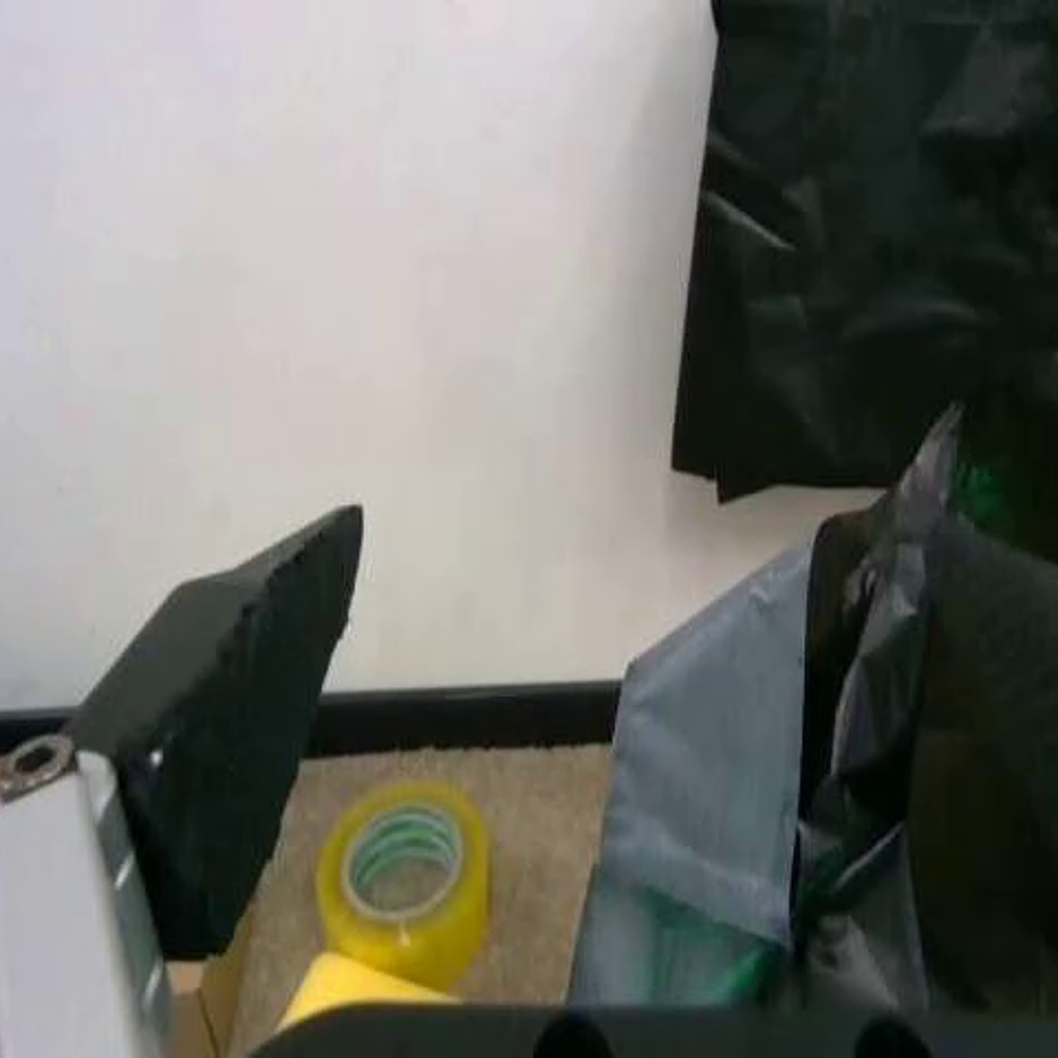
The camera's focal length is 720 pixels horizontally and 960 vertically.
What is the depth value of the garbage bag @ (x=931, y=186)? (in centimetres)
46.4 cm

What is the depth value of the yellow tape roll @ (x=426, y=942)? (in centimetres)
48.1 cm

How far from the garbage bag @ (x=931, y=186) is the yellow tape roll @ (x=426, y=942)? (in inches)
19.8 in

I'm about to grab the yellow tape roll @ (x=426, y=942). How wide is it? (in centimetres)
12.1 cm

